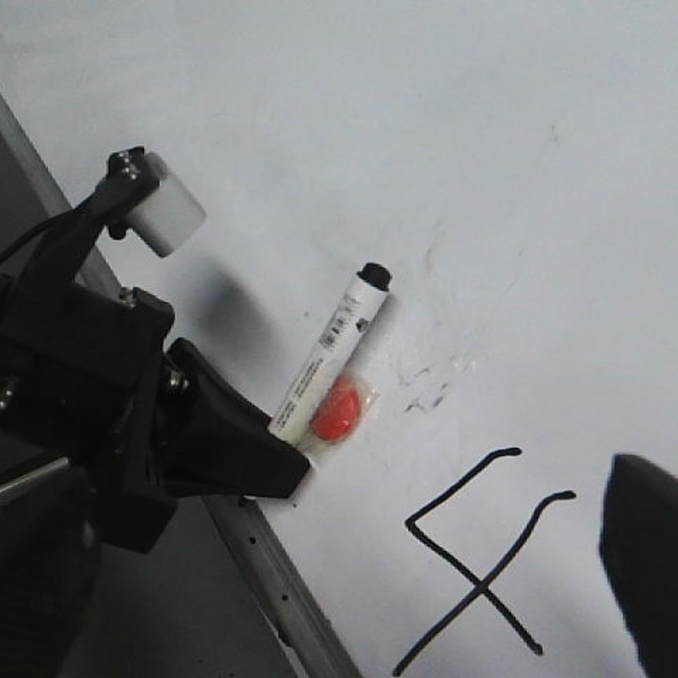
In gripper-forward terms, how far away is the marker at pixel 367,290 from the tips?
0.187 m
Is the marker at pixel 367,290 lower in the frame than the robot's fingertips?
no
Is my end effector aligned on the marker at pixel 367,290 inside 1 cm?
no
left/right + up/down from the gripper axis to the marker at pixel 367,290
0.009 m to the right and 0.021 m down
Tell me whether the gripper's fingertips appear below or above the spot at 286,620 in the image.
above
